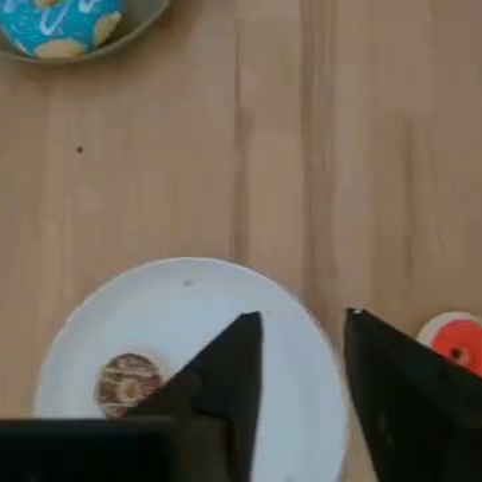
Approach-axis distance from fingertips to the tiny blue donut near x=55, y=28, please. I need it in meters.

0.252 meters.

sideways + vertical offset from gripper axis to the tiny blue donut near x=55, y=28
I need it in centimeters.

Left by 16.0 centimeters; up by 9.7 centimeters.

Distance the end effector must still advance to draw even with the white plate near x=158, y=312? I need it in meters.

0.171 meters.

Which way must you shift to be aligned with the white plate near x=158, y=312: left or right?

Left.

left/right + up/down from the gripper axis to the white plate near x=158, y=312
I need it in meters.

Left by 0.081 meters; down by 0.092 meters.

